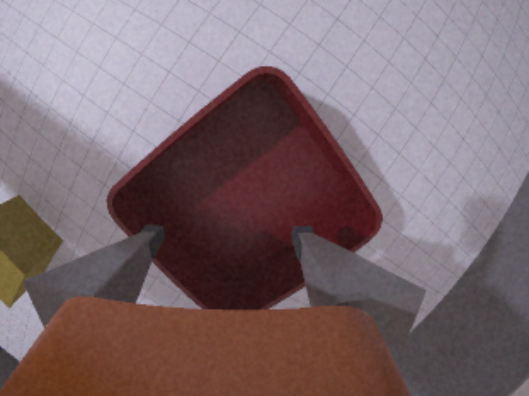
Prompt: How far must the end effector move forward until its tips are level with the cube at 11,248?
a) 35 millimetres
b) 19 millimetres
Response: b) 19 millimetres

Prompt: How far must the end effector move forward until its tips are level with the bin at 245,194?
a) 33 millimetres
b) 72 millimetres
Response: b) 72 millimetres

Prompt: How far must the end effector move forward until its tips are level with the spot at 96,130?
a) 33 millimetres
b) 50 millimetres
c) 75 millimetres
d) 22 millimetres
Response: c) 75 millimetres

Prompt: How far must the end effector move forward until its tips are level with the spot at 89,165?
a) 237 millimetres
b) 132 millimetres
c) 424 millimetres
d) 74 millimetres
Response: d) 74 millimetres

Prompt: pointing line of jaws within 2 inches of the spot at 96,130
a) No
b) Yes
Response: a) No

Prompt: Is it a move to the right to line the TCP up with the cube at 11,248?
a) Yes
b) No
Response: b) No

